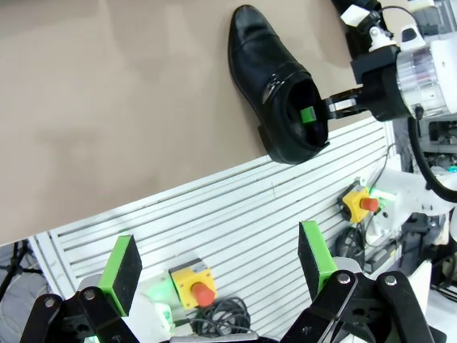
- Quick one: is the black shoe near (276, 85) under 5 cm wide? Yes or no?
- No.
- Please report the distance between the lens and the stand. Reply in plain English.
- Looking through the camera, the stand is about 76.3 cm away.
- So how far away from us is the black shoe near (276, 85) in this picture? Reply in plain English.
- The camera depth at the black shoe near (276, 85) is 41.1 cm.
